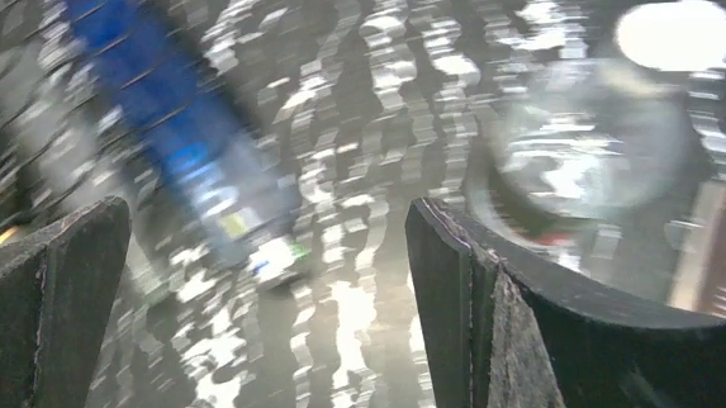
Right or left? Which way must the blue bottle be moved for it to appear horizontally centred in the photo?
right
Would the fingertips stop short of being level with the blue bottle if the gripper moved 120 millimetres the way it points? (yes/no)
Yes.
